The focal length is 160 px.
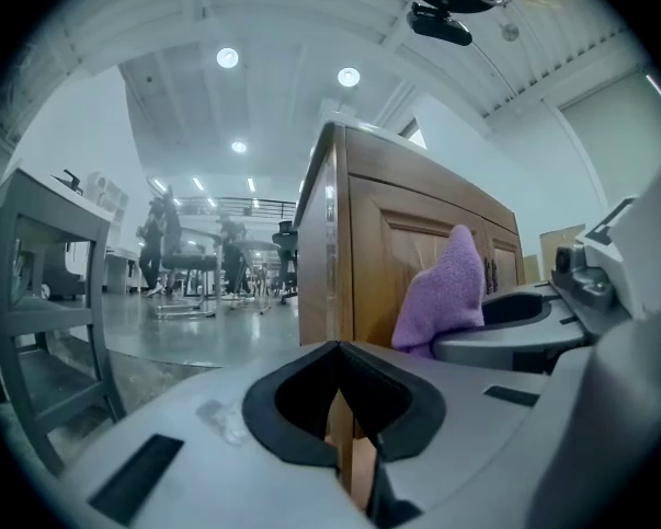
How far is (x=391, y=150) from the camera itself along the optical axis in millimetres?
181

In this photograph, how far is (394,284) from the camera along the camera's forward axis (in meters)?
0.162

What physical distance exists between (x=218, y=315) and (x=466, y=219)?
58.85 inches

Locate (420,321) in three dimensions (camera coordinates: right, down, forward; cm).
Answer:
(6.3, 4.0, 10.5)

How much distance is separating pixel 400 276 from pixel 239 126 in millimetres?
6376

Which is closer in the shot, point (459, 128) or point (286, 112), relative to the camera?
point (459, 128)

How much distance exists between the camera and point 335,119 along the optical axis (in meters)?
0.159

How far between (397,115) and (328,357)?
5.311m

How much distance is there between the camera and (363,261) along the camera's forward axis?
15.1cm

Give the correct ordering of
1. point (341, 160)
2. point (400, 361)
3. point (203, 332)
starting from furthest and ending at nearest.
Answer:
1. point (203, 332)
2. point (341, 160)
3. point (400, 361)

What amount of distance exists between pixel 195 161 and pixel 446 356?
7.674m

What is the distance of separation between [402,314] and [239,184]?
281.03 inches

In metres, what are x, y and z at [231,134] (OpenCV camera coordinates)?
(-3.211, -4.193, 4.019)

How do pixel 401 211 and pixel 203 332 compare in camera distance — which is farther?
pixel 203 332

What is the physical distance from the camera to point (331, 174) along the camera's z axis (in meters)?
0.160

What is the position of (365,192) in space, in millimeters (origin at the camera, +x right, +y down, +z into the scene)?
(36, -76, 162)

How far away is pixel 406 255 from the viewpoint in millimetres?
176

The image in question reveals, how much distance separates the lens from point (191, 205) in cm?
474.7

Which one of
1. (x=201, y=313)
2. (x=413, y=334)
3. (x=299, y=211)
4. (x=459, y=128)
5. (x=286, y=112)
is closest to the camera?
(x=413, y=334)

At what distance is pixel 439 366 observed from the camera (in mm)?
59

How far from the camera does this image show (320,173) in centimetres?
22.8

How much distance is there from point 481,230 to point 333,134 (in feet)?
0.957

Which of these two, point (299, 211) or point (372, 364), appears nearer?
point (372, 364)
